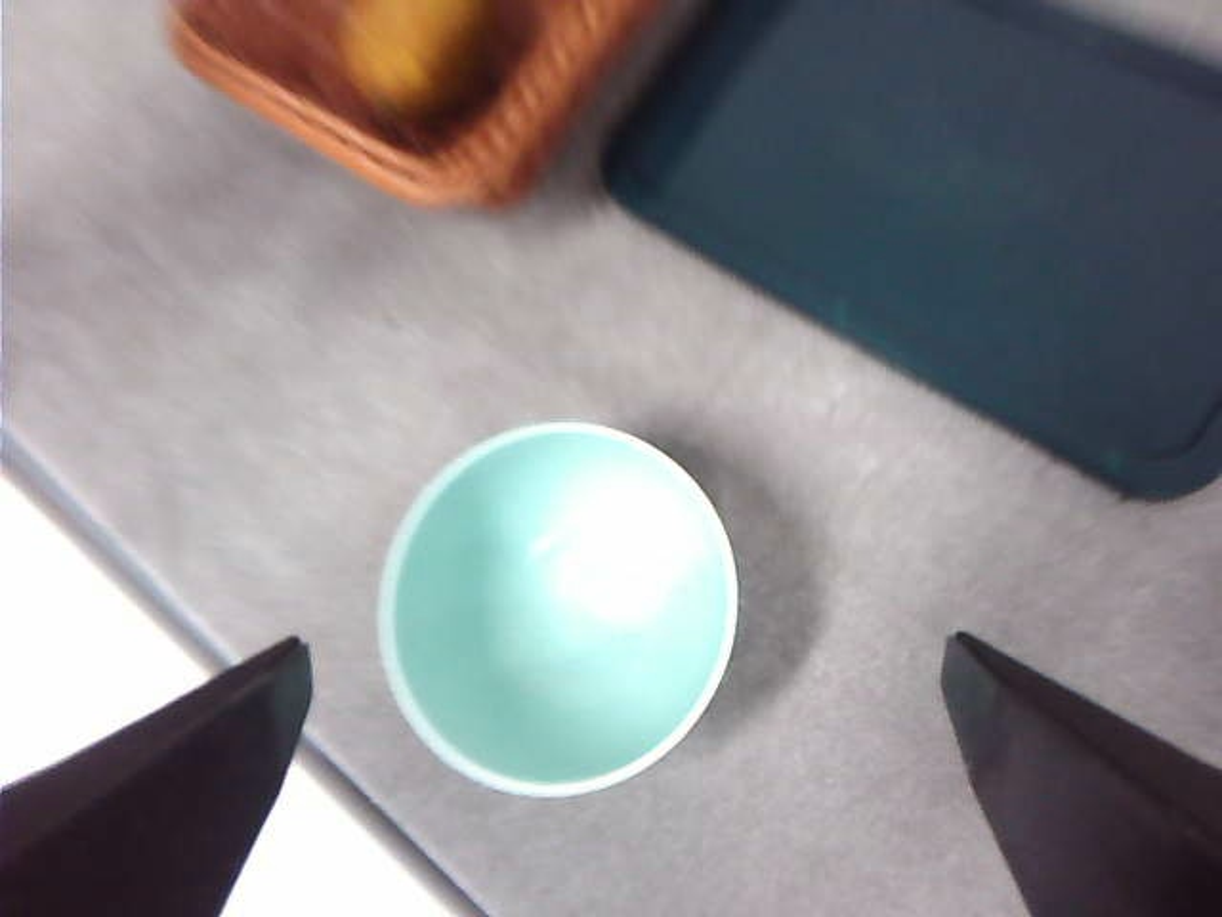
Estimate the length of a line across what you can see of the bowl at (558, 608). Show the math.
Physical span ≈ 11.9 cm
Edges: (557, 423), (557, 797)
Span in the image = 797 − 423 = 374 px
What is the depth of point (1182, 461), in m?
0.292
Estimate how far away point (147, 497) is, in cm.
38.9
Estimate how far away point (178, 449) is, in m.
0.392
